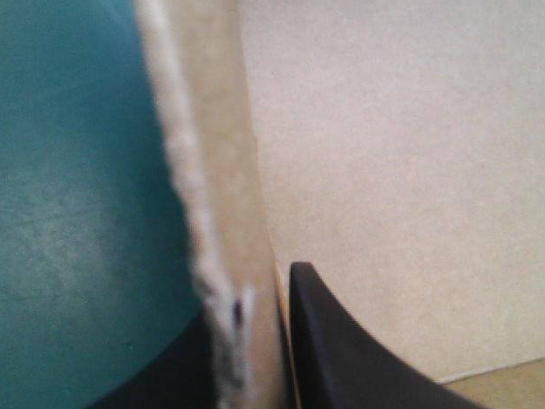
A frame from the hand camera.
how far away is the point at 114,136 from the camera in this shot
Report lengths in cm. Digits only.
13.2
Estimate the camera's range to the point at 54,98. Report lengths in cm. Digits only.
13.0
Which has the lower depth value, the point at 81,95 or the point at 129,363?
point at 81,95
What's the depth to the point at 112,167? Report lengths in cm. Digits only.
13.4
